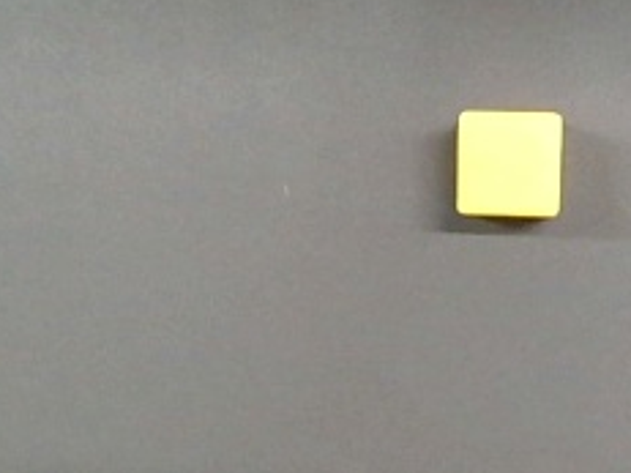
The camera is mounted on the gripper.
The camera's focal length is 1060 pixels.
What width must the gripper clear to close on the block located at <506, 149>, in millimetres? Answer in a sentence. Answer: From the image, the width of the block located at <506, 149> is estimated at 51 millimetres.
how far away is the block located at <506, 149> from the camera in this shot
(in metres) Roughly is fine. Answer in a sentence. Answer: From the viewpoint of this photo, the block located at <506, 149> is 0.52 metres away.
